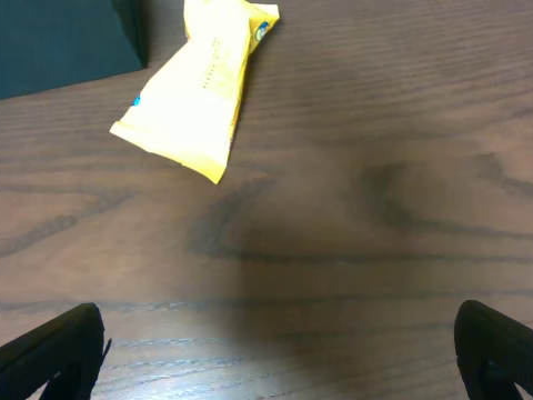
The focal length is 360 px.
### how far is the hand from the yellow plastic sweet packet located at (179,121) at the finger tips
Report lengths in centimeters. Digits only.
14.4

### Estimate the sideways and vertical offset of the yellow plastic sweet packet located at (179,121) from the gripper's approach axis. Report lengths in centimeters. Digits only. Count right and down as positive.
(-5.4, -2.6)

